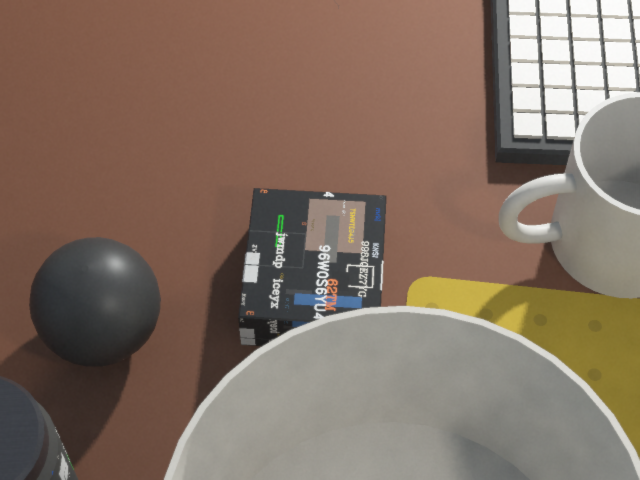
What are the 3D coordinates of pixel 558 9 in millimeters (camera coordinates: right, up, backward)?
(147, 142, -777)

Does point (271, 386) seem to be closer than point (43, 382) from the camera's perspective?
Yes

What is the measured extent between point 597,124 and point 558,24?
0.12 m

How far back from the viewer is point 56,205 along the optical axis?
2.364 feet

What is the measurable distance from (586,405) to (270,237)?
0.681 ft

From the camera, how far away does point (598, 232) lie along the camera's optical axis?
25.47 inches

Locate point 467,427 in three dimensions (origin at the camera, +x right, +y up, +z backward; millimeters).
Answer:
(74, -94, -629)

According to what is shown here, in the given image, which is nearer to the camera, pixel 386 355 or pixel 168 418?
pixel 386 355

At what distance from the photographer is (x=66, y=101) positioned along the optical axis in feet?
2.50

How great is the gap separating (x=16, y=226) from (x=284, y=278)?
0.17 metres

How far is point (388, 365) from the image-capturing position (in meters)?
0.59

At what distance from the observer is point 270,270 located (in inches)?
25.99

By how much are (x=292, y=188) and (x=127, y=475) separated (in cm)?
19.3

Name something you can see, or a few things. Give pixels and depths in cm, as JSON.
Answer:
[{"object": "box", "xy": [309, 259], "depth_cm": 66.4}, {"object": "ball", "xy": [94, 301], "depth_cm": 61.5}]

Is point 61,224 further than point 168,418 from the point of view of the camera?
Yes

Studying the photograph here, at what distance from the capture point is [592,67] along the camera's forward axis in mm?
752

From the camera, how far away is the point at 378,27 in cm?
79.2

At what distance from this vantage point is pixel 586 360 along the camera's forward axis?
2.186ft
